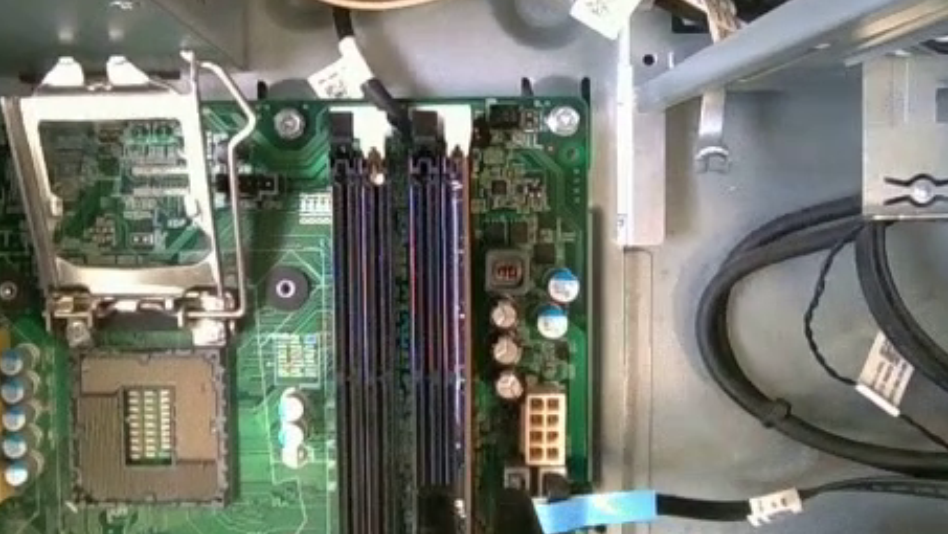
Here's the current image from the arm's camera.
The distance from the open processor socket at (147, 413) to the ram at (467, 375) is 9 centimetres.
The physical width of the open processor socket comes out to 4 centimetres.
